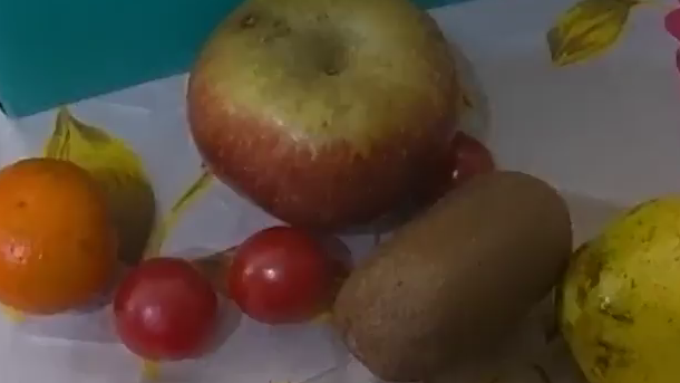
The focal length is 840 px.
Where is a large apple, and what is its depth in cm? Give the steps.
Location: (327, 89)
Edge pixels: (221, 24), (437, 174)
Span in pixels = sqrt((437 - 221)**2 + (174 - 24)**2) = 263 px
Physical span ~ 6.5 cm
Distance from the camera = focal length * physical span / span in pixels = 840 * 6.5 / 263 = 20.8 cm
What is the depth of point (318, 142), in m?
0.19
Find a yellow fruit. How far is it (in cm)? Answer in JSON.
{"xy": [673, 306], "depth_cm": 16.5}
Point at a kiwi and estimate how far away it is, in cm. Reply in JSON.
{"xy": [482, 256], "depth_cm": 18.8}
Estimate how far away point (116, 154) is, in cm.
25.0
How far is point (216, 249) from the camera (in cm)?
23.5
